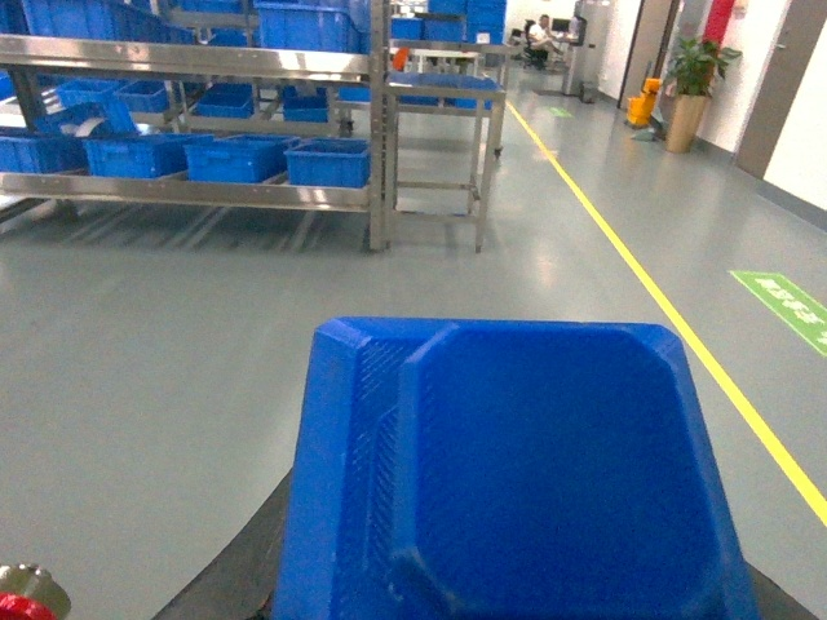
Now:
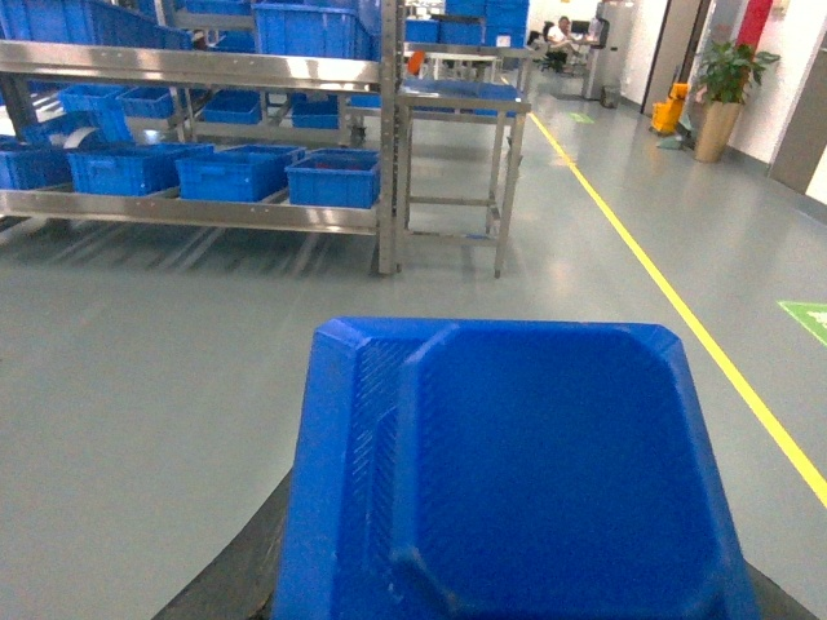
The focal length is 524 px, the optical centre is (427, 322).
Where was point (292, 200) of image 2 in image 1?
[291, 181]
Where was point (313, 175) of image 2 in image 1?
[310, 158]
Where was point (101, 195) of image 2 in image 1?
[115, 178]
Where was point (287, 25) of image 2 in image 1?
[286, 22]
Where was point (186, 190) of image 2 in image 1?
[194, 173]
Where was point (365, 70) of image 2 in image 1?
[355, 62]
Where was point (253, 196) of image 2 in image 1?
[256, 178]
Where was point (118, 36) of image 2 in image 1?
[131, 33]
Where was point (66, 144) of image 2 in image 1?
[77, 132]
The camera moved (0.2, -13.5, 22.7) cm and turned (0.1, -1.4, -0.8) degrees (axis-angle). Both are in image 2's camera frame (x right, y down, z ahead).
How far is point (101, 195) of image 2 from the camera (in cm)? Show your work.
In image 1: (115, 178)
Lens distortion: small
With the camera's turn undone = (115, 178) rotated by (-0.1, 1.4, 0.8) degrees = (134, 177)
Disparity in x = 134 - 101 = 33 px
Pixels from centre = 134 - 427 = -293 px
Depth = (focal length * move right - pixels from centre * move ahead) / disparity = (524 * 0.2 - (-293) * 22.7) / 33 = (104.8 - (-6651.1)) / 33 = 6755.9 / 33 = 204.7 cm
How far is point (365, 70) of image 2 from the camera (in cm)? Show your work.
In image 1: (355, 62)
Lens distortion: small
With the camera's turn undone = (355, 62) rotated by (-0.1, 1.4, 0.8) degrees = (372, 63)
Disparity in x = 372 - 365 = 7 px, too small to triangulate
Estimated depth ~ 180.9 cm
